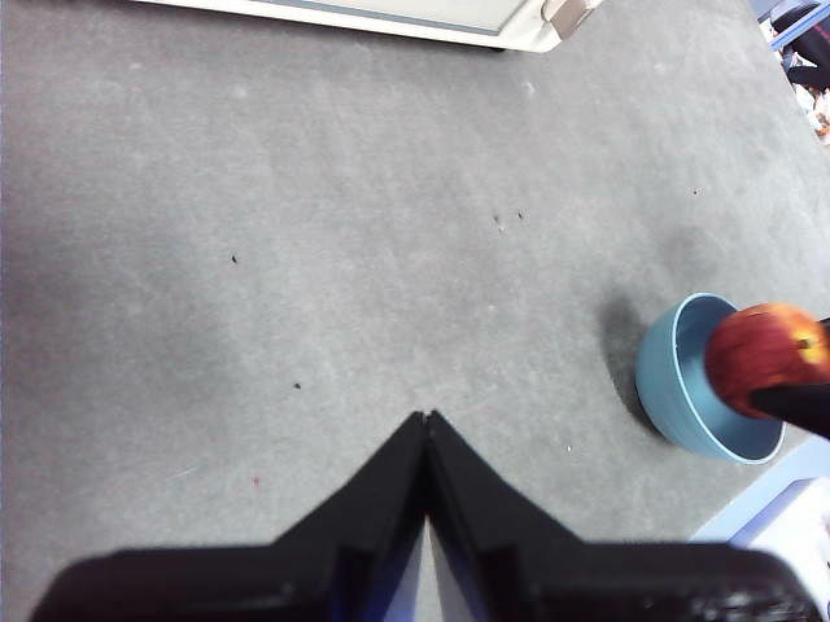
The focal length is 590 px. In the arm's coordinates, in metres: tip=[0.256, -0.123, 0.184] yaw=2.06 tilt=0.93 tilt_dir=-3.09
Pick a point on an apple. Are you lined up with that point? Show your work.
Apple: pixel (764, 357)
Spot straight below the gripper: (229, 534)
Error right in the picture ≈ 0.295 m
Error up in the picture ≈ 0.110 m
Picture right, in the arm's axes = (cos(yaw), sin(yaw)) = (cos(2.06), sin(2.06)) = (-0.470, 0.883)
Picture up, in the arm's axes = (-sin(yaw), cos(yaw)) = (-0.883, -0.470)
Move = error right * picture right + error up * picture up = 0.295 * (-0.470, 0.883) + 0.110 * (-0.883, -0.470) = (-0.236, 0.209) m
Goal = tip + move = (0.256, -0.123) + (-0.236, 0.209) = (0.020, 0.086) m
Length of the move = sqrt((-0.236)^2 + 0.209^2) = 0.315 m
Lined up (within 0.02 m)? 0.315 >= 0.02, so no
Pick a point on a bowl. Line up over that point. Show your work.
Bowl: pixel (675, 384)
Spot straight below the gripper: (229, 534)
Error right in the picture ≈ 0.255 m
Error up in the picture ≈ 0.096 m
Picture right, in the arm's axes = (cos(yaw), sin(yaw)) = (cos(2.06), sin(2.06)) = (-0.470, 0.883)
Picture up, in the arm's axes = (-sin(yaw), cos(yaw)) = (-0.883, -0.470)
Move = error right * picture right + error up * picture up = 0.255 * (-0.470, 0.883) + 0.096 * (-0.883, -0.470) = (-0.205, 0.180) m
Goal = tip + move = (0.256, -0.123) + (-0.205, 0.180) = (0.051, 0.057) m
Length of the move = sqrt((-0.205)^2 + 0.180^2) = 0.273 m
Lined up already (within 0.02 m)? 0.273 >= 0.02, so no
